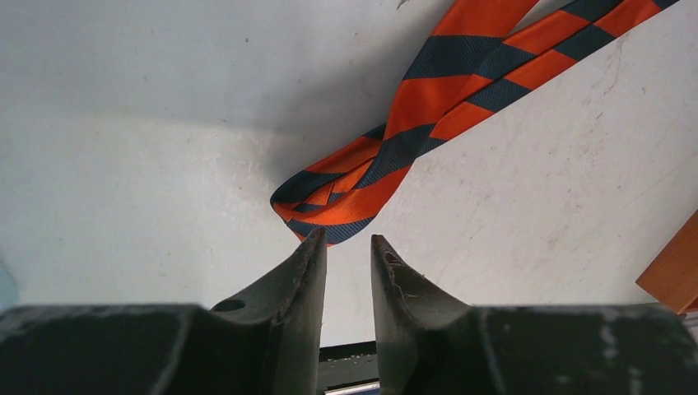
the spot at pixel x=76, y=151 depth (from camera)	15.0 centimetres
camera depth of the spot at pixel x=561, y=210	29.4 centimetres
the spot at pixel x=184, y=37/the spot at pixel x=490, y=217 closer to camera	the spot at pixel x=184, y=37
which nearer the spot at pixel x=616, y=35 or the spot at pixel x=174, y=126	the spot at pixel x=174, y=126
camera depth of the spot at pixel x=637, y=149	28.3 centimetres
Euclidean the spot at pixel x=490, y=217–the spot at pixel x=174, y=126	22.0 centimetres
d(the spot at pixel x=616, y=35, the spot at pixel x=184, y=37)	23.6 centimetres
